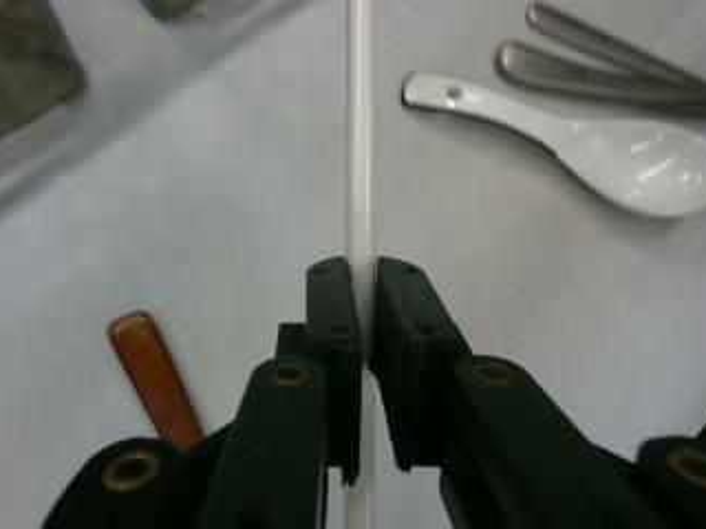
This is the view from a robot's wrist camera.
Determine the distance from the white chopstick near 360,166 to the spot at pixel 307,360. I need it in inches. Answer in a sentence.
It comes to 1.4 inches.
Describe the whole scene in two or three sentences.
A black two-fingered gripper holds a thin white rod upright in the frame, above a pale grey surface. A white spoon and two metal handles lie at the upper right, and a reddish-brown handle, apparently wooden, is at the lower left. Part of a dark greenish-grey object shows in the upper left corner.
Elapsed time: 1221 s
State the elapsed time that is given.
1221 seconds
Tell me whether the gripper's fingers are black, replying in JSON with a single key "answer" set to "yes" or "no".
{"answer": "yes"}
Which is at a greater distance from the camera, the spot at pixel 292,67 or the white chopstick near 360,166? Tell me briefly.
the spot at pixel 292,67
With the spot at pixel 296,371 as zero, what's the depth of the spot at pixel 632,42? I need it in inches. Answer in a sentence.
The spot at pixel 632,42 is farther by 6.5 inches.
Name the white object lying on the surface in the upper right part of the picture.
It is a white spoon with a small hole in its handle.
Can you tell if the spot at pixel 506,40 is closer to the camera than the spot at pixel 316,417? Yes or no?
no
